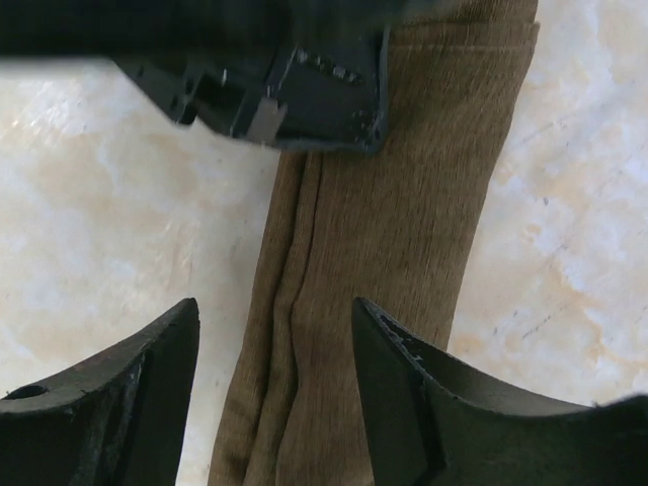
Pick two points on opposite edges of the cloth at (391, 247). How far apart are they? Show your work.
Real size ≈ 8.0 cm
Opposite edges: (269, 212), (464, 269)
Size in the image = √((464 - 269)² + (269 - 212)²) = 203 px
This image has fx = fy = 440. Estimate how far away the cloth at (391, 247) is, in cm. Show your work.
Depth = focal length · real size / size in the image = 440 · 8.0 / 203 = 17.3 cm
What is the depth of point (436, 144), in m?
0.163
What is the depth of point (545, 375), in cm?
19.8
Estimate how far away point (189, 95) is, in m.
0.085
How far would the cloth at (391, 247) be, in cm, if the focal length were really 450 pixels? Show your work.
Depth = focal length · real size / size in the image = 450 · 8.0 / 203 = 17.7 cm
